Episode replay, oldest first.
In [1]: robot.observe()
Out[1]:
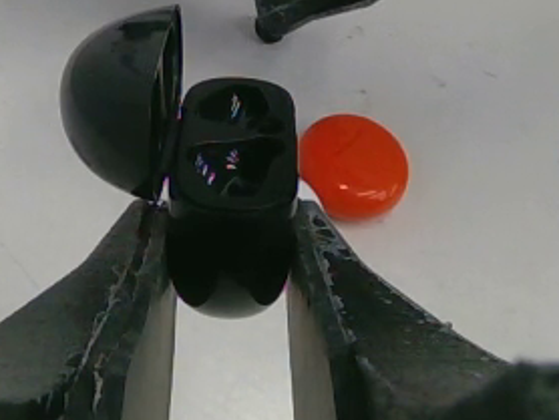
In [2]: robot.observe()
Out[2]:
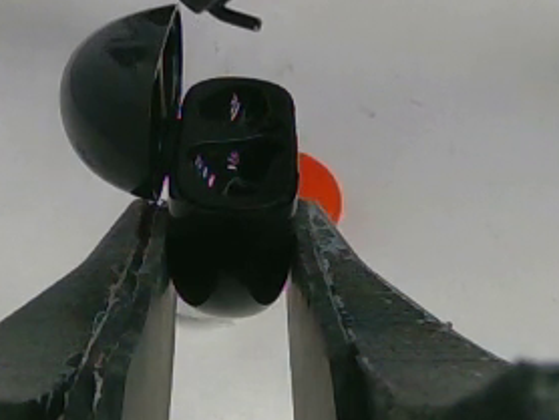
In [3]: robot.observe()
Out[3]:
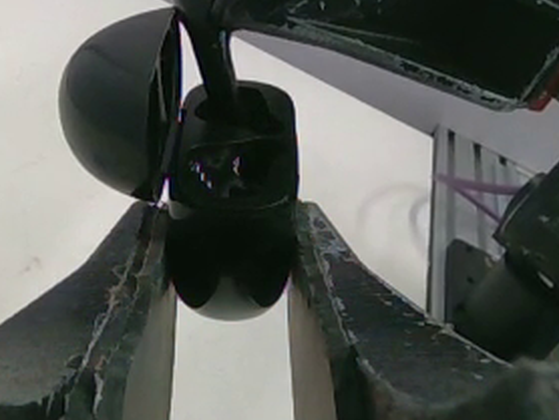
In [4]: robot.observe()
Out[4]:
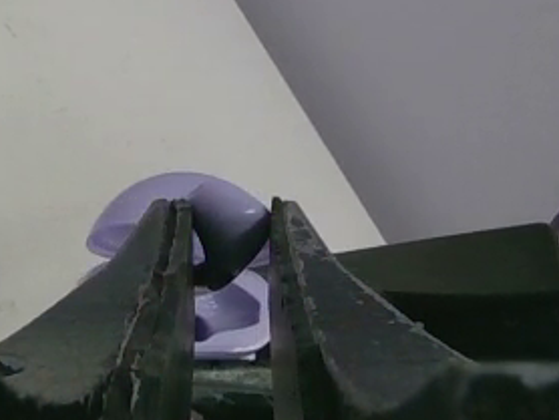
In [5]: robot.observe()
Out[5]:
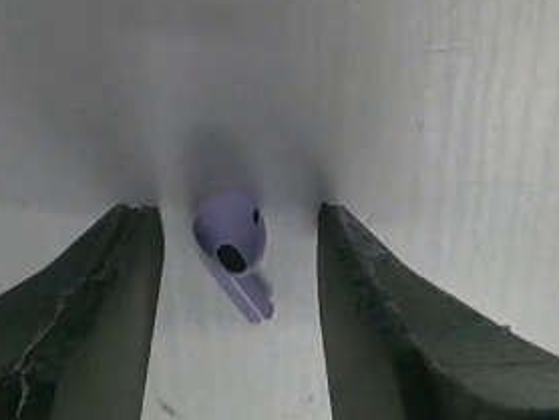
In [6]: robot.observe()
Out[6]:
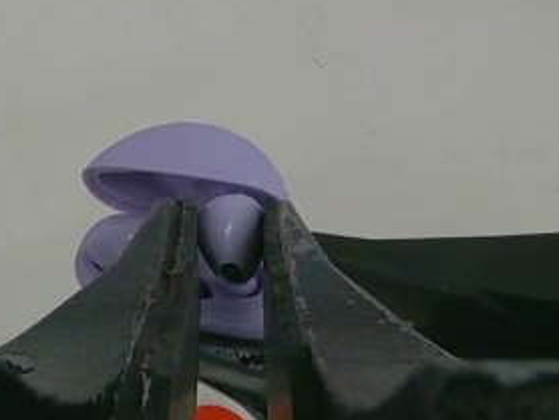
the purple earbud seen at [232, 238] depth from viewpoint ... 14.6 cm.
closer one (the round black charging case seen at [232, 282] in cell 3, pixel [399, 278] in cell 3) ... The round black charging case seen at [232, 282] in cell 3.
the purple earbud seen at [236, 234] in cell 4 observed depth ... 14.8 cm.
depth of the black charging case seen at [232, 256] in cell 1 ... 12.6 cm.
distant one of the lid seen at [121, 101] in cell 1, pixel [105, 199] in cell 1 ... Pixel [105, 199] in cell 1.
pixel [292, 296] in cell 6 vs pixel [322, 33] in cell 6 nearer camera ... Pixel [292, 296] in cell 6.
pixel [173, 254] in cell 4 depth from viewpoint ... 11.9 cm.
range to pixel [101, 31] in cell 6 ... 53.5 cm.
